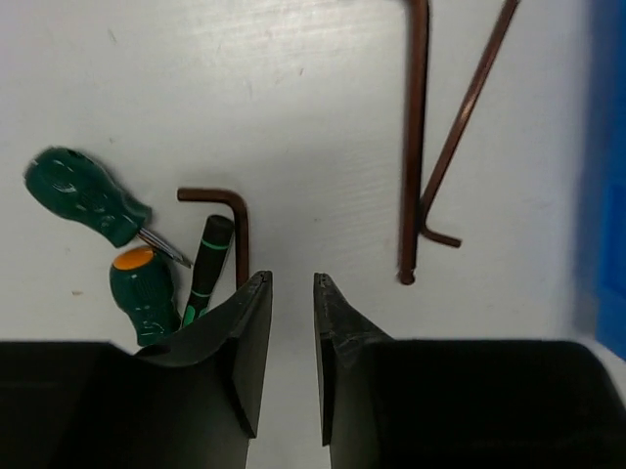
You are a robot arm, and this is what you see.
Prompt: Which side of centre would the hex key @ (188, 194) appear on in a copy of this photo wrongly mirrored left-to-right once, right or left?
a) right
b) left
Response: a

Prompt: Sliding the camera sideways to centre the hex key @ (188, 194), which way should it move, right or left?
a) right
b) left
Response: b

